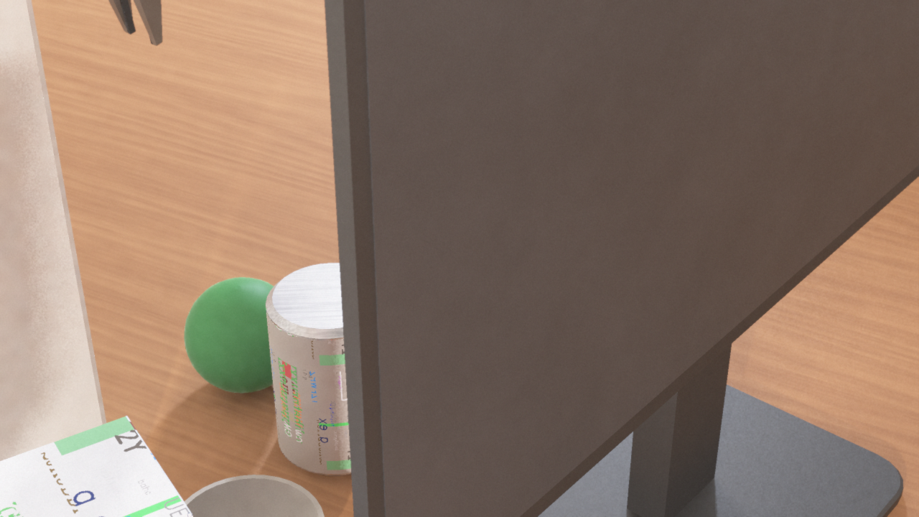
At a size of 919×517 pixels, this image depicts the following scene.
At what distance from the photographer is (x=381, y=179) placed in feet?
1.57

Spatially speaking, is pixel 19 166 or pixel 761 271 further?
pixel 761 271

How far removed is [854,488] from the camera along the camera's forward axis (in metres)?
0.85

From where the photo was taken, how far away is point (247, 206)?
112.8cm

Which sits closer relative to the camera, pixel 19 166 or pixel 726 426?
pixel 19 166

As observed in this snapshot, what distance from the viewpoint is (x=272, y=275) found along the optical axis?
104.9cm

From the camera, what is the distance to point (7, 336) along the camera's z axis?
2.310 ft

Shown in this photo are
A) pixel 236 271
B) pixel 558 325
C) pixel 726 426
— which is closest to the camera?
pixel 558 325

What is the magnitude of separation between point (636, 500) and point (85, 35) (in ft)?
2.65

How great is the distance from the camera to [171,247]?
108.0 cm

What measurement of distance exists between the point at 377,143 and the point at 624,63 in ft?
0.48

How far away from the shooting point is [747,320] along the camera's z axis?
2.560 feet

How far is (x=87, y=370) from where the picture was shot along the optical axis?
2.536 feet

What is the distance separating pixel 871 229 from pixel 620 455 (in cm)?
34.4

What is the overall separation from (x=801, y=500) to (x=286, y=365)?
30.8cm

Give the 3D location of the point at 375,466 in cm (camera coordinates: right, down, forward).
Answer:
(-3.2, 7.8, 54.1)

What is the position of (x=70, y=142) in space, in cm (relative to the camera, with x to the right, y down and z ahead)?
(-32.6, -9.7, 121.3)

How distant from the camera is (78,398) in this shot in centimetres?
77.1

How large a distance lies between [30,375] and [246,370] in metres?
0.19

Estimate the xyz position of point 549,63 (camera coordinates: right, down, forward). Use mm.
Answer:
(33, -72, 533)

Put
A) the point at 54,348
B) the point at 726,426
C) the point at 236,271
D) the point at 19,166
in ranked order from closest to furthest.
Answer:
1. the point at 19,166
2. the point at 54,348
3. the point at 726,426
4. the point at 236,271

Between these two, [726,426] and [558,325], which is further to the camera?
[726,426]

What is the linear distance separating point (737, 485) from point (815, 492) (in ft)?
0.15
